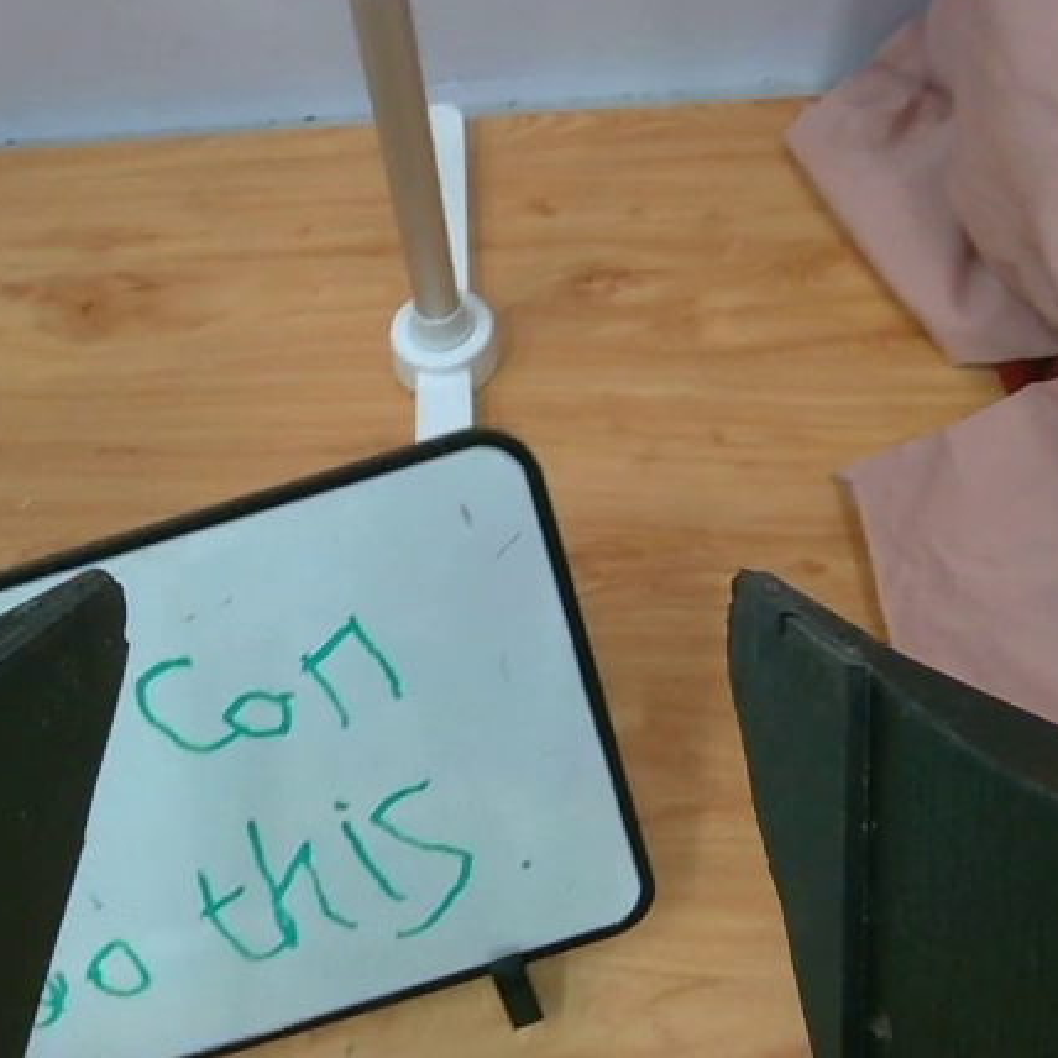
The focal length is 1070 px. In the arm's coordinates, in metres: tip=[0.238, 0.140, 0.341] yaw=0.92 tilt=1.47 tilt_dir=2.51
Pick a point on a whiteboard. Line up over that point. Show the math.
Whiteboard: pixel (364, 824)
Spot straight below the gripper: (581, 977)
Gap right in the image ≈ -0.067 m
Gap up in the image ≈ 0.036 m
Image right, in the arm's axes = (cos(yaw), sin(yaw)) = (cos(0.92), sin(0.92)) = (0.606, 0.796)
Image up, in the arm's axes = (-sin(yaw), cos(yaw)) = (-0.796, 0.606)
Move = gap right × image right + gap up × image up = -0.067 × (0.606, 0.796) + 0.036 × (-0.796, 0.606) = (-0.069, -0.032) m
Target = tip + move = (0.238, 0.140) + (-0.069, -0.032) = (0.169, 0.108) m
Length of the move = √((-0.069)² + (-0.032)²) = 0.076 m
Lined up to begin with (within 0.02 m)? 0.076 ≥ 0.02, so no
